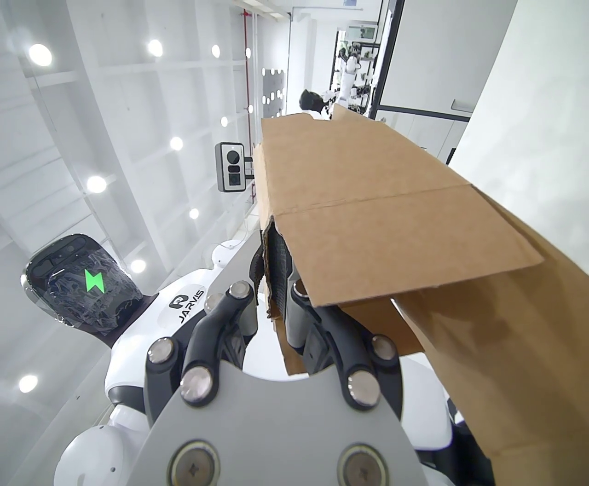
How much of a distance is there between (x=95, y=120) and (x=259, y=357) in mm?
4848

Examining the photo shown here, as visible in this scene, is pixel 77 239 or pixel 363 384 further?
pixel 77 239

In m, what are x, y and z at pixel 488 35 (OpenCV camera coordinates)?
(0.578, -0.576, 0.534)

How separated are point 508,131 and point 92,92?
5014 mm

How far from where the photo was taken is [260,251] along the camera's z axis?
0.379 ft

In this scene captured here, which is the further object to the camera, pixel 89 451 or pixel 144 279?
pixel 144 279

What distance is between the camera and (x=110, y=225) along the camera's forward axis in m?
3.912

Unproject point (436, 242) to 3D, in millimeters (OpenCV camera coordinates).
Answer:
(57, 2, 81)

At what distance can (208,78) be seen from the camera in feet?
15.559

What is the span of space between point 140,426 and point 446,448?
54.2 centimetres

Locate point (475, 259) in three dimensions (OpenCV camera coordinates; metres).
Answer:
(0.067, 0.007, 0.074)

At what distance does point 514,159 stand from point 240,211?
19.799ft

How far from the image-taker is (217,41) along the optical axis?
4.682m

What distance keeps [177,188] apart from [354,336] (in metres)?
5.233

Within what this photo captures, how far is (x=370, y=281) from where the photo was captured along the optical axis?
0.244 ft

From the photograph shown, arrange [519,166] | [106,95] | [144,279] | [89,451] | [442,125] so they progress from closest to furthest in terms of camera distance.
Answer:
1. [89,451]
2. [519,166]
3. [442,125]
4. [106,95]
5. [144,279]

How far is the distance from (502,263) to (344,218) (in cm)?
5.7

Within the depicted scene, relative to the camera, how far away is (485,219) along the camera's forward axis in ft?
0.273

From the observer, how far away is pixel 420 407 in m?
0.387

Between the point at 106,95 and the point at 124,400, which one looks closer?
the point at 124,400

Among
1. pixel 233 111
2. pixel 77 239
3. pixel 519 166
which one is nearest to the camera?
pixel 519 166

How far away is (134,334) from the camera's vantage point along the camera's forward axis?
39.3 centimetres

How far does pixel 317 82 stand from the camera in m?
5.145
